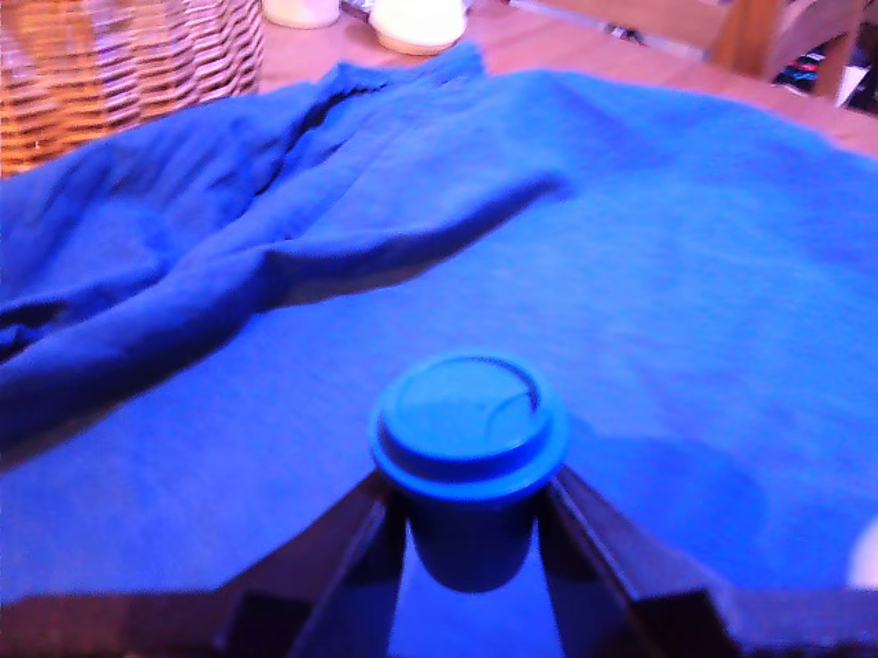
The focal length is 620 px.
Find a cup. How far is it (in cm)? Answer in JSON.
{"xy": [471, 432], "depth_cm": 10.3}
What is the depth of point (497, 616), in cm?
18.5
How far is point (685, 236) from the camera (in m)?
0.347
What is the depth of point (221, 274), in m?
0.241
